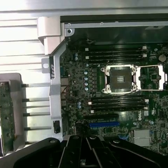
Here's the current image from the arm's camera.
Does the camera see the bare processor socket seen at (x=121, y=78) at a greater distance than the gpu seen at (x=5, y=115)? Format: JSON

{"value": true}

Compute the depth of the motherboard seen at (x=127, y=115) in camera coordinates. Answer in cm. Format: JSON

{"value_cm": 37.3}

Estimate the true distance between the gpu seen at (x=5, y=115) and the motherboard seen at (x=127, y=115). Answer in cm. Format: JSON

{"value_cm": 30.4}

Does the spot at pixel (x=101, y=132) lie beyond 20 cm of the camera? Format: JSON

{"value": true}

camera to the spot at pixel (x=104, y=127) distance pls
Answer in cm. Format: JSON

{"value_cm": 36.9}

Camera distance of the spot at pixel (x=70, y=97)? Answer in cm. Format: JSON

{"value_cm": 35.5}

